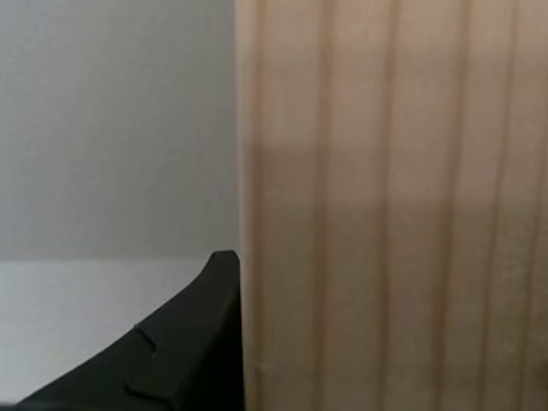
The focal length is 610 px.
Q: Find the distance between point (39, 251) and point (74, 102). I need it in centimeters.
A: Just about 3.2 cm.
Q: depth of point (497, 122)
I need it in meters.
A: 0.057 m or so.
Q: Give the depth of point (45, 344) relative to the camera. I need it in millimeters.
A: The depth is 126 mm.
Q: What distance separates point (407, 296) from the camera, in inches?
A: 2.4 in.
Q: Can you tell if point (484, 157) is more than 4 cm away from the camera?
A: yes
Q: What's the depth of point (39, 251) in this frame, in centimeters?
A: 13.0 cm, roughly.
